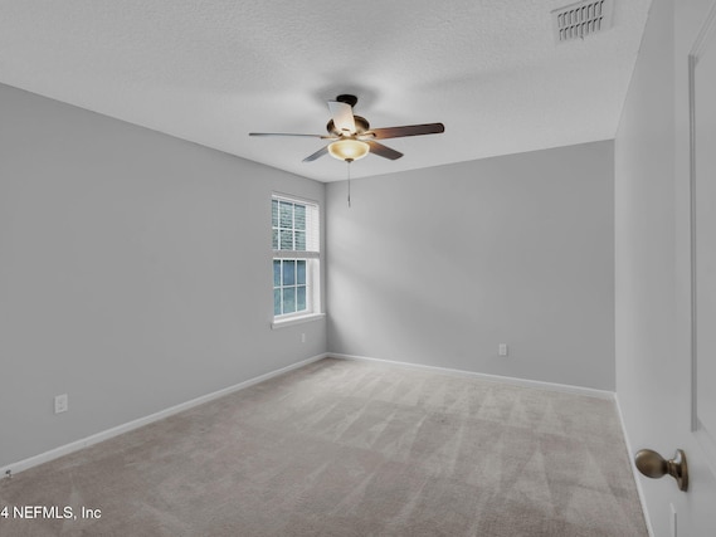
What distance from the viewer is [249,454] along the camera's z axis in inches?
104

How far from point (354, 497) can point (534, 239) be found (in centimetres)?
303

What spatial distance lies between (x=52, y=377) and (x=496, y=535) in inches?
117

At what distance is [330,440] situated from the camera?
282 cm

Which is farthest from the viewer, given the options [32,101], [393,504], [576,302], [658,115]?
[576,302]

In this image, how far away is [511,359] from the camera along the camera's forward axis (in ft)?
13.2

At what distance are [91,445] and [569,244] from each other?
449 cm

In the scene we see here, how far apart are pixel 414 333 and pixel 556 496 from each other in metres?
2.61

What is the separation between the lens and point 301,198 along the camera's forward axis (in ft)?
16.0

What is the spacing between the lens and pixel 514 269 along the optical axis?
13.1 ft

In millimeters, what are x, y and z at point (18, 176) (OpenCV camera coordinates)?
(-2221, -602, 2471)

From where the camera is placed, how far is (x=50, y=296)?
2616 mm

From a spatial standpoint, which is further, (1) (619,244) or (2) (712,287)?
(1) (619,244)

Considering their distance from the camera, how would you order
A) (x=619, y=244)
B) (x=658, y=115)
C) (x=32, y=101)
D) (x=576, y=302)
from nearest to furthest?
(x=658, y=115)
(x=32, y=101)
(x=619, y=244)
(x=576, y=302)

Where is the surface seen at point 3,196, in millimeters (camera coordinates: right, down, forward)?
(-2257, -457, 2405)

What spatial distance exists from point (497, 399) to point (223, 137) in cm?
359

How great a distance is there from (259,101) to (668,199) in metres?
2.46

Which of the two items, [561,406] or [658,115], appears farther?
[561,406]

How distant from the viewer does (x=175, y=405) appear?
3.40m

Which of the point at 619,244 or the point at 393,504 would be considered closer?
the point at 393,504

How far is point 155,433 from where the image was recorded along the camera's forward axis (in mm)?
2989

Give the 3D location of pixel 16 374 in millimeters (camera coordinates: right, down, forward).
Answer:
(-2226, 690, 2467)

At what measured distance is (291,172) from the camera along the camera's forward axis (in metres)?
4.69
